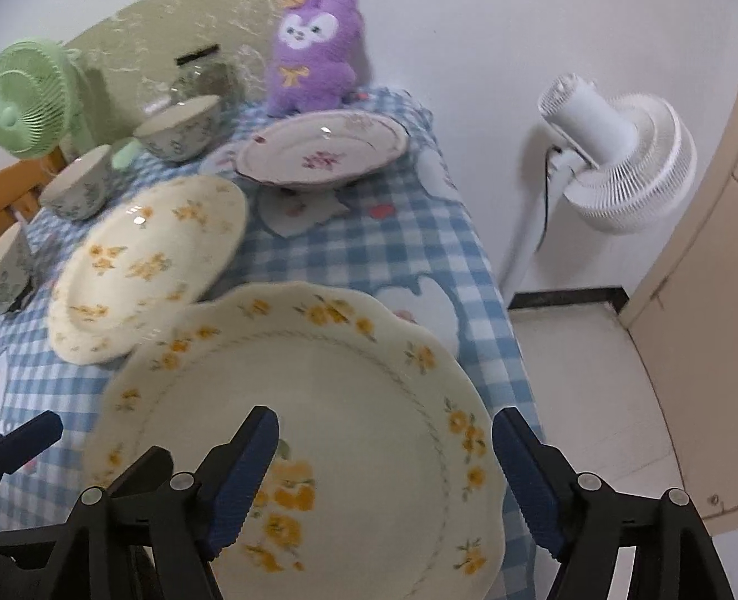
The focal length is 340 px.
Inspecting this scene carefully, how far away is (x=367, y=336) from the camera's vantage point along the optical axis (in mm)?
176

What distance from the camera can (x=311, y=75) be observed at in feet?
1.28

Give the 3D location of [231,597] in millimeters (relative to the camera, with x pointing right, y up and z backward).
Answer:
(-68, -138, -105)

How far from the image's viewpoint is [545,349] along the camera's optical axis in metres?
1.00

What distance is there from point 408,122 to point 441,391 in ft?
1.16

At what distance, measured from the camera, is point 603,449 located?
0.77m

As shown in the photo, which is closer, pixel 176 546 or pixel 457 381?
pixel 176 546

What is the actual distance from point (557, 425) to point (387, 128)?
917mm

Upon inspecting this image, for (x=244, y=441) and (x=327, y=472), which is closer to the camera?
(x=244, y=441)

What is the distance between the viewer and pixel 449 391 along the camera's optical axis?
0.491ft

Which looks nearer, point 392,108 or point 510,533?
point 510,533

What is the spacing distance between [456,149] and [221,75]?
0.46 metres

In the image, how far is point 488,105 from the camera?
21.41 inches

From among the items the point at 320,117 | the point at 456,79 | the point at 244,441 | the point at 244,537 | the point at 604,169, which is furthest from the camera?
the point at 456,79

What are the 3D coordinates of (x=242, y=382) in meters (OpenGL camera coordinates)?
(-0.071, -0.045, -0.177)

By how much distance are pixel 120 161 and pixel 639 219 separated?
82.2 centimetres

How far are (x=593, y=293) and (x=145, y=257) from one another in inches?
50.18

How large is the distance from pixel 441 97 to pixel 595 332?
0.95 m

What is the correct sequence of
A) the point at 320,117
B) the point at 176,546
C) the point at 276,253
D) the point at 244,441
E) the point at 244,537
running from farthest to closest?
1. the point at 320,117
2. the point at 276,253
3. the point at 244,537
4. the point at 244,441
5. the point at 176,546

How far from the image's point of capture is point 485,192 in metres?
0.71

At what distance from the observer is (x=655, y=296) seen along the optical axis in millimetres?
841

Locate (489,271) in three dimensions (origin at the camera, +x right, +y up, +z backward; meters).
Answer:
(0.088, 0.022, -0.239)

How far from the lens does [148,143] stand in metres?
0.33
